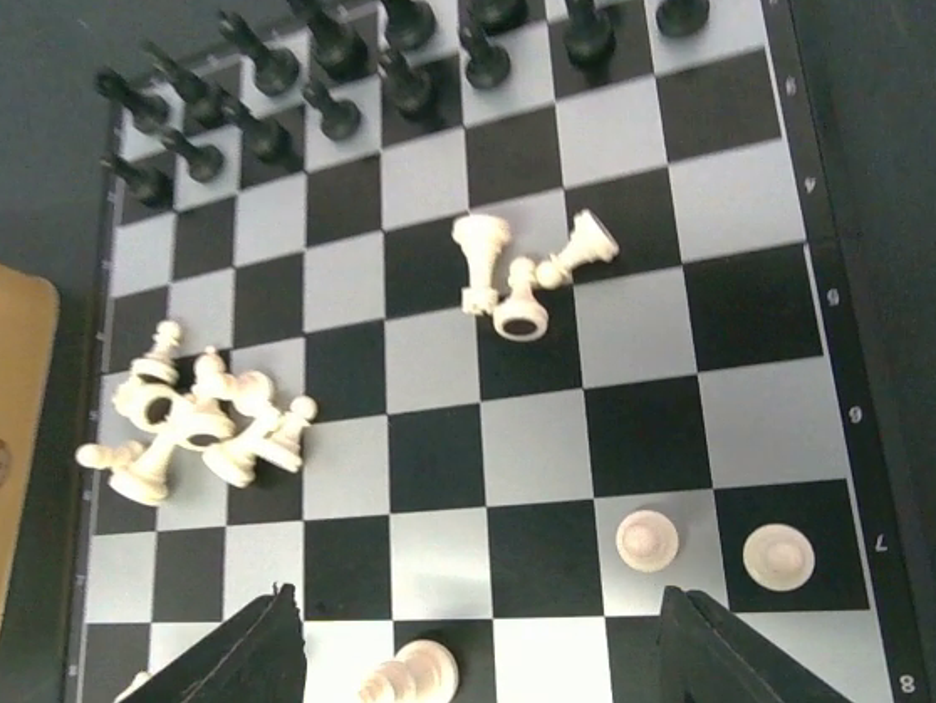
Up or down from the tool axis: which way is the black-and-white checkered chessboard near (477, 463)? down
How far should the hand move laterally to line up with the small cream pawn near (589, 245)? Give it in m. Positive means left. -0.03
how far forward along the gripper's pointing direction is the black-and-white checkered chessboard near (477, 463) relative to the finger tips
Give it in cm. 10
